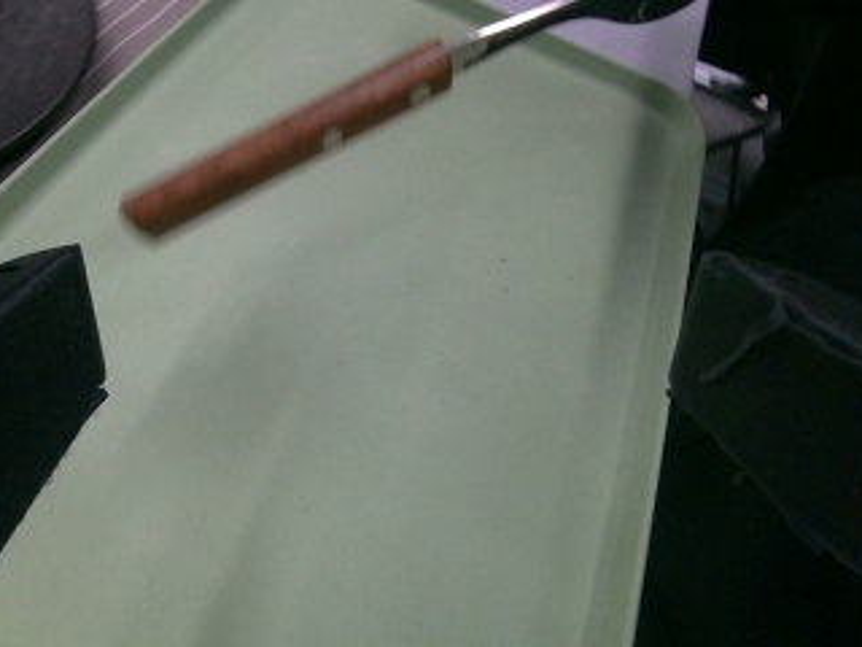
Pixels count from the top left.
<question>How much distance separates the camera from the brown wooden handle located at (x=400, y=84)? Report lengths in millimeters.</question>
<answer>152 millimeters.</answer>
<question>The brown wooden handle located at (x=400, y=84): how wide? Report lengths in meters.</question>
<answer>0.011 meters.</answer>
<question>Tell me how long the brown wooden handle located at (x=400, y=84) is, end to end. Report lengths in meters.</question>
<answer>0.093 meters.</answer>
